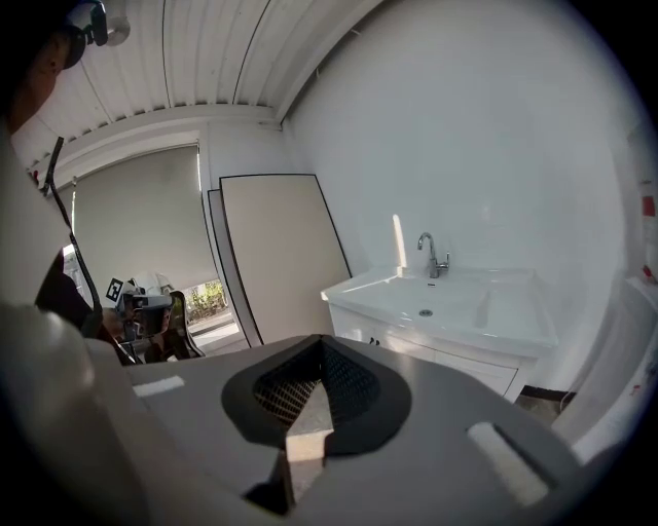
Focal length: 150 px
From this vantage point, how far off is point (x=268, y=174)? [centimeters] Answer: About 125.7 cm.
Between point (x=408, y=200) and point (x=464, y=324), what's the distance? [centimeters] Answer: About 74.9 cm.
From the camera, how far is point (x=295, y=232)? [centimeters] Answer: About 127.1 cm.
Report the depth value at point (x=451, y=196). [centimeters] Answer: About 65.4 cm.
